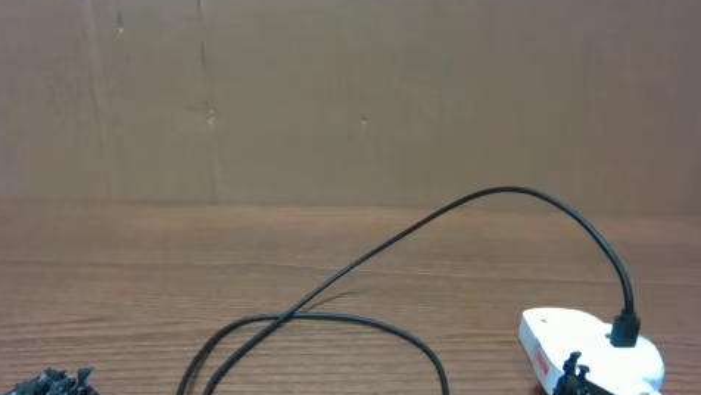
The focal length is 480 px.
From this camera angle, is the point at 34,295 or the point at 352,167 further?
the point at 352,167

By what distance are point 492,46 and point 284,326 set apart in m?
0.400

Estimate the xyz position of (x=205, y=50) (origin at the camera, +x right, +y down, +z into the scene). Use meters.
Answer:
(-0.176, -0.177, 0.576)

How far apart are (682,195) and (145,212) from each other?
27.63 inches

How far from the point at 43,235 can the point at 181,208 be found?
0.544ft

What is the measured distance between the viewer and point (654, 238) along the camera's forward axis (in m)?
0.577

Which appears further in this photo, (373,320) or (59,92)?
(59,92)

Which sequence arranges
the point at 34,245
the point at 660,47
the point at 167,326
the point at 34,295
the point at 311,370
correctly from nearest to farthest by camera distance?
the point at 311,370, the point at 167,326, the point at 34,295, the point at 34,245, the point at 660,47

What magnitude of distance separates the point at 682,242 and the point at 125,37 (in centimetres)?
69.6

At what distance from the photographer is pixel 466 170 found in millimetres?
631

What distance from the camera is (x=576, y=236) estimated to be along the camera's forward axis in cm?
57.4

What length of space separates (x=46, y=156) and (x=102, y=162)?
3.06 inches

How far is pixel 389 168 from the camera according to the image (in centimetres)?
63.1

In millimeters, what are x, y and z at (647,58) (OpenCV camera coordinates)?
(342, -160, 580)

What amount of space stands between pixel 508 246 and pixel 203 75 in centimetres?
41.5

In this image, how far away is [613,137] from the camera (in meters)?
0.616

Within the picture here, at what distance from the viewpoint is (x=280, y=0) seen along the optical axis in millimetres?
556

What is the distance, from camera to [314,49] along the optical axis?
57.6 centimetres

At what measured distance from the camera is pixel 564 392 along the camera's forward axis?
0.298 feet

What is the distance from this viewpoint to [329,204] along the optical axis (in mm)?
648

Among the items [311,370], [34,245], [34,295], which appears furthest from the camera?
[34,245]

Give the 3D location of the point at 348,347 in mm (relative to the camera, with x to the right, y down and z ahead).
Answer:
(-2, 121, 380)
